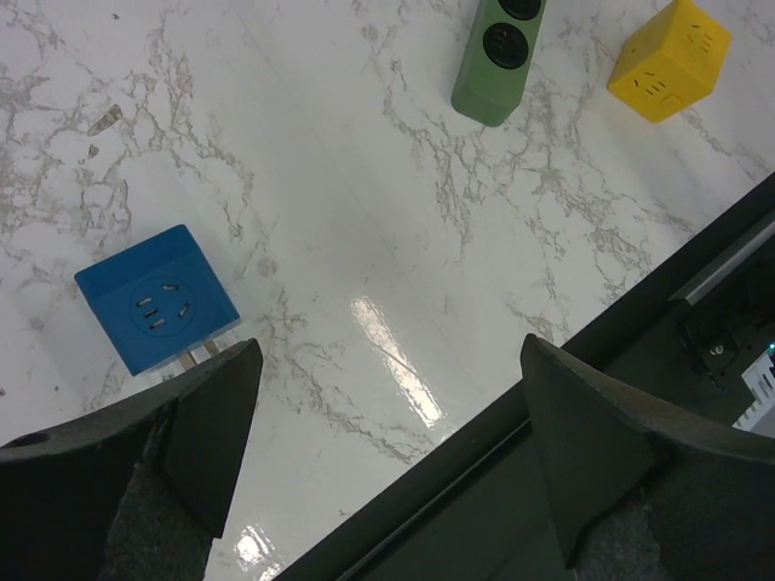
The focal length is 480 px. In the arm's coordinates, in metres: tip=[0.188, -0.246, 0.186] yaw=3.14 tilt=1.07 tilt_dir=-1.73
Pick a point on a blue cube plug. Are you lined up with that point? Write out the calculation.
Blue cube plug: at (158, 299)
Going straight down, the gripper lands at: (318, 363)
Gap right in the image: about -0.089 m
Gap up in the image: about 0.030 m
Image right, in the arm's axes = (cos(yaw), sin(yaw)) = (cos(3.14), sin(3.14)) = (-1.000, 0.002)
Image up, in the arm's axes = (-sin(yaw), cos(yaw)) = (-0.002, -1.000)
Move = gap right * image right + gap up * image up = -0.089 * (-1.000, 0.002) + 0.030 * (-0.002, -1.000) = (0.089, -0.030) m
Goal = tip + move = (0.188, -0.246) + (0.089, -0.030) = (0.277, -0.276) m
Distance to move = sqrt(0.089^2 + (-0.030)^2) = 0.094 m
Lined up (within 0.02 m)? 0.094 >= 0.02, so no
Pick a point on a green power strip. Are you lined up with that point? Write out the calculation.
Green power strip: at (488, 91)
Going straight down, the gripper lands at: (318, 363)
Gap right in the image: about 0.114 m
Gap up in the image: about 0.195 m
Image right, in the arm's axes = (cos(yaw), sin(yaw)) = (cos(3.14), sin(3.14)) = (-1.000, 0.002)
Image up, in the arm's axes = (-sin(yaw), cos(yaw)) = (-0.002, -1.000)
Move = gap right * image right + gap up * image up = 0.114 * (-1.000, 0.002) + 0.195 * (-0.002, -1.000) = (-0.114, -0.195) m
Goal = tip + move = (0.188, -0.246) + (-0.114, -0.195) = (0.074, -0.441) m
Distance to move = sqrt((-0.114)^2 + (-0.195)^2) = 0.226 m
Lined up (within 0.02 m)? 0.226 >= 0.02, so no
